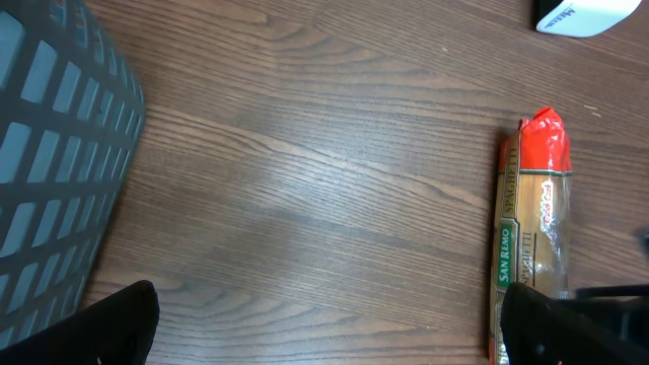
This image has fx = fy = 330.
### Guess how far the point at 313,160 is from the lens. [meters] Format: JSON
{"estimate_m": 0.347}

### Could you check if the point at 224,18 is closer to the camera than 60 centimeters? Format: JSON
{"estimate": true}

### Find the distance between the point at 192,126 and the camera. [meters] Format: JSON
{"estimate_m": 0.327}

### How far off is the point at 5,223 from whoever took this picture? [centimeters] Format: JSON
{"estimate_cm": 14.7}

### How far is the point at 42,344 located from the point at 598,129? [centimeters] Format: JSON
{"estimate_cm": 53.7}

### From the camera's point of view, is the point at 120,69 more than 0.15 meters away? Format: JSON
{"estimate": true}

